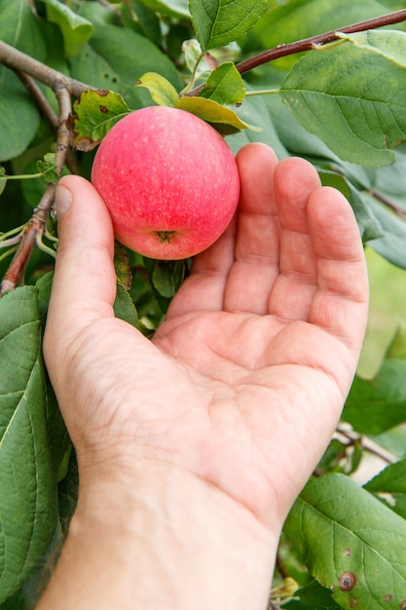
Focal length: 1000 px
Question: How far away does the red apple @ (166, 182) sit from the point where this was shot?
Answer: About 39.2 cm from the camera.

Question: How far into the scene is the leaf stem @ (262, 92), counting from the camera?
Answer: 41.9 cm.

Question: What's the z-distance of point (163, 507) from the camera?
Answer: It's about 35.0 cm away.

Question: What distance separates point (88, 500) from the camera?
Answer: I'd say 36.1 cm.

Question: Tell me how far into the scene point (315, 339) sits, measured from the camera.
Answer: The camera is 41.3 cm from point (315, 339).

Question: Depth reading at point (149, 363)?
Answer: Looks like 37.8 cm.

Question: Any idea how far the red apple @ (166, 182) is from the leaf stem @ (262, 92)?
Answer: Roughly 6.3 cm.

